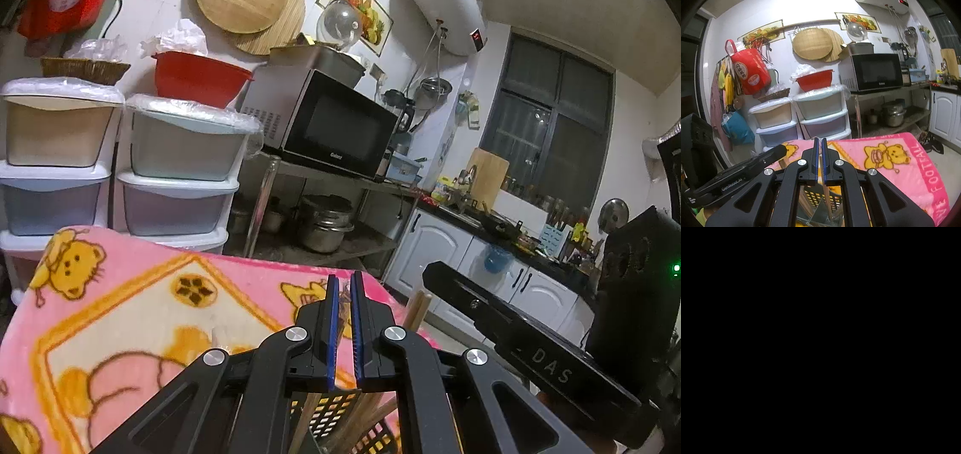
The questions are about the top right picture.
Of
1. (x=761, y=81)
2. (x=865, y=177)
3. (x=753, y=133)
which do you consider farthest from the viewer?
(x=753, y=133)

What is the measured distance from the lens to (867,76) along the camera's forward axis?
0.652 meters

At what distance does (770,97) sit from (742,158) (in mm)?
982

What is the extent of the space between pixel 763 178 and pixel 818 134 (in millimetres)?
726

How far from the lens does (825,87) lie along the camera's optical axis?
0.670 metres

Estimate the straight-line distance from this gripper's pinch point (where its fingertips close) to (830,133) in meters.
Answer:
0.661

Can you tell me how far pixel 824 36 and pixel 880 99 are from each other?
91.6 centimetres

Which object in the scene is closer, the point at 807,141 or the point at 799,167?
the point at 799,167

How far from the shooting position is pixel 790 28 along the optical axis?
819mm

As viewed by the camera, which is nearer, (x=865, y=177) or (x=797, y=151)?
(x=865, y=177)

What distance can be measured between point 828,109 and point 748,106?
2.716 ft

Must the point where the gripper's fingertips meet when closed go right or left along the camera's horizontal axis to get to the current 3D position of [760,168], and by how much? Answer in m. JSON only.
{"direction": "left", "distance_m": 0.070}

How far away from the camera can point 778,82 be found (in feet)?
3.127

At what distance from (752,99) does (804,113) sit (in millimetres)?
624

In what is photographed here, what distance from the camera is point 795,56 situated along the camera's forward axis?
912mm

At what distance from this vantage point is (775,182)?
6.3 cm

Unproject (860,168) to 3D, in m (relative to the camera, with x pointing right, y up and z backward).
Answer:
(0.160, -0.212, -0.363)

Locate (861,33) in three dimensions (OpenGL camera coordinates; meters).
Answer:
(0.436, 0.859, -0.820)

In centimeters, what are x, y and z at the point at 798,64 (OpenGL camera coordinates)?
(-20.6, 48.7, -93.4)

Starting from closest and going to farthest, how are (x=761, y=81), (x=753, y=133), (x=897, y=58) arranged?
(x=897, y=58)
(x=761, y=81)
(x=753, y=133)

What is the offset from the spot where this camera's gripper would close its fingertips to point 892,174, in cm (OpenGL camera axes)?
(25.8, -17.9, -14.5)

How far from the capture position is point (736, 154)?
3.294 feet

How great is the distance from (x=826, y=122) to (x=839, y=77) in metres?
0.533

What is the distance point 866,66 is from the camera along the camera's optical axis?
2.070 feet

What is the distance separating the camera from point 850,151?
0.491m

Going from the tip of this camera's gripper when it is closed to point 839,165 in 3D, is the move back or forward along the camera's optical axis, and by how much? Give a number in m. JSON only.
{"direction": "back", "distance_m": 0.053}

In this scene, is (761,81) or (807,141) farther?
(761,81)
